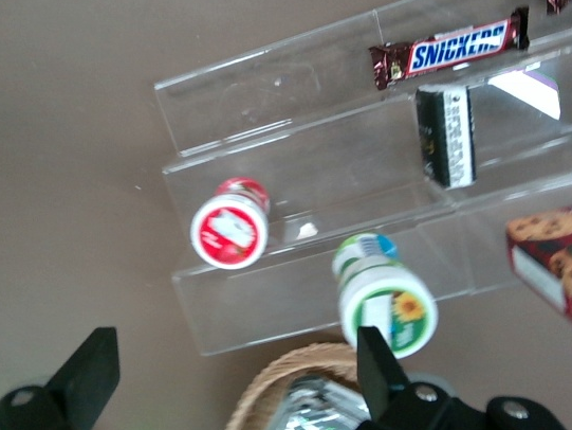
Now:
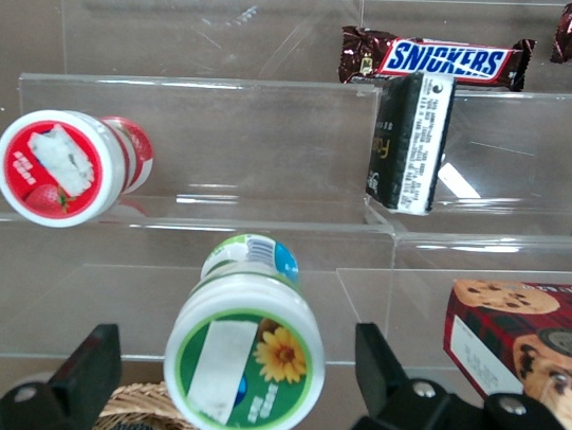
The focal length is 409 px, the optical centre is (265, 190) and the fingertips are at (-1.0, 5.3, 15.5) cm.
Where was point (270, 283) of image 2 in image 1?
[388, 269]
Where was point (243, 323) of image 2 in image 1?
[381, 297]
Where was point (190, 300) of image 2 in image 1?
[345, 291]
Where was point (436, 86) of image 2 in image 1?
[454, 97]
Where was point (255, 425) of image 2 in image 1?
[404, 347]
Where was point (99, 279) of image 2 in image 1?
[268, 289]
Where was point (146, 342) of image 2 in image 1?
[310, 320]
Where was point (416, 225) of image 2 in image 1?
[469, 188]
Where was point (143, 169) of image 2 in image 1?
[266, 208]
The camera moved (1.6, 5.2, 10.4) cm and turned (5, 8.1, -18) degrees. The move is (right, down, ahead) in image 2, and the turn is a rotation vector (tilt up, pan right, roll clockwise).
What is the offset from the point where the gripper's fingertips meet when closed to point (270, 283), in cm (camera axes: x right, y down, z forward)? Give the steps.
In image 1: (388, 269)
Lens distortion: small
With the camera's turn undone = (388, 269) rotated by (-5, -8.1, 18) degrees = (295, 329)
Disparity in y = 329 - 283 = 46 px
Pixels from centre = 329 - 190 = 139 px
Depth = (focal length × move down - pixels from centre × move ahead) / disparity = (409 × 5.2 - 139 × 10.4) / 46 = (2126.8 - 1445.6) / 46 = 681.2 / 46 = 14.8 cm
Right of the camera = (x - centre x) × depth / focal length = (270 - 265) × 14.8 / 409 = 0.2 cm
Down from the camera = (y - centre y) × depth / focal length = (283 - 190) × 14.8 / 409 = 3.4 cm
Offset = (right, down, depth) - fingertips = (0.2, 3.4, 14.8) - (-1.0, 5.3, 15.5) = (1.2, -1.9, -0.7) cm
Between the fingers? no
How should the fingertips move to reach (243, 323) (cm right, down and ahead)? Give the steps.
In image 1: (381, 297)
Lens distortion: small
With the camera's turn undone = (381, 297) rotated by (-5, -8.1, 18) degrees = (280, 355)
Disparity in x = 280 - 243 = 37 px
Pixels from centre = 280 - 265 = 15 px
Depth = (focal length × move right - pixels from centre × move ahead) / disparity = (409 × 1.6 - 15 × 10.4) / 37 = (654.4 - 156) / 37 = 498.4 / 37 = 13.5 cm
Right of the camera = (x - centre x) × depth / focal length = (243 - 265) × 13.5 / 409 = -0.7 cm
Down from the camera = (y - centre y) × depth / focal length = (323 - 190) × 13.5 / 409 = 4.4 cm
Offset = (right, down, depth) - fingertips = (-0.7, 4.4, 13.5) - (-1.0, 5.3, 15.5) = (0.3, -0.9, -2.0) cm
Between the fingers? maybe
